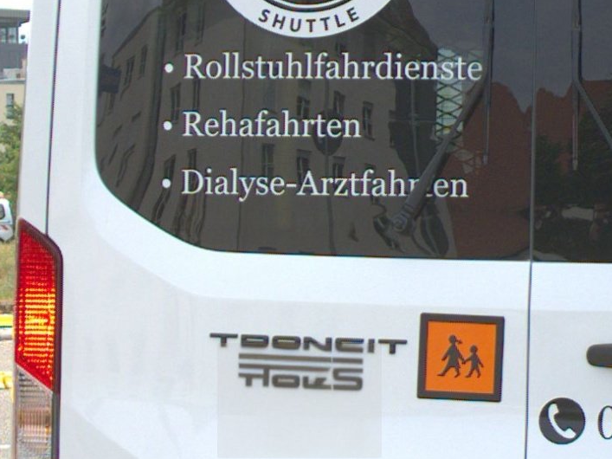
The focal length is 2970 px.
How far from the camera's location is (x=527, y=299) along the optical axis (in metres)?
5.09

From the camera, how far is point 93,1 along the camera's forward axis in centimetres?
532

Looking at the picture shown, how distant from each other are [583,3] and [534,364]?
61cm

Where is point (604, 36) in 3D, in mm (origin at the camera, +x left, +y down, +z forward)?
(-506, -324, 5023)

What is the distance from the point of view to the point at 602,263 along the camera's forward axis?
5.03 meters

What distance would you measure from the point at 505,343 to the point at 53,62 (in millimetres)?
957

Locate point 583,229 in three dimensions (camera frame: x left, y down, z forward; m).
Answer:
(-0.48, 0.00, 5.07)

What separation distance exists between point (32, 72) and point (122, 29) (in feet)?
0.58

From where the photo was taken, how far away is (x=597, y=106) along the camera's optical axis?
4.95 m

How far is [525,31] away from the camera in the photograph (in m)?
5.13

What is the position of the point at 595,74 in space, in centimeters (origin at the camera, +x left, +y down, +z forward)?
(-49, -26, 504)

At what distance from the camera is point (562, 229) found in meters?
5.10

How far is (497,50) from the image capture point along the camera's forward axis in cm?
513

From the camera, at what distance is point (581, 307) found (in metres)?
5.05

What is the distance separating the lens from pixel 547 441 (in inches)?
191

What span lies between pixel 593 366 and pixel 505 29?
0.59 m
